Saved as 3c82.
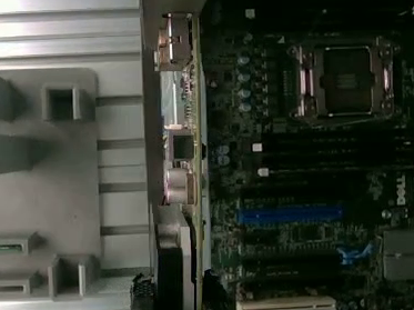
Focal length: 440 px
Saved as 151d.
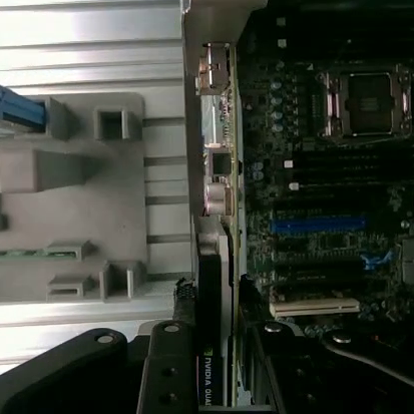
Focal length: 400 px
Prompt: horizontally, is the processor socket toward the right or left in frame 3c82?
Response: right

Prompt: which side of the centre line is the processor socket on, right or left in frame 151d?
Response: right

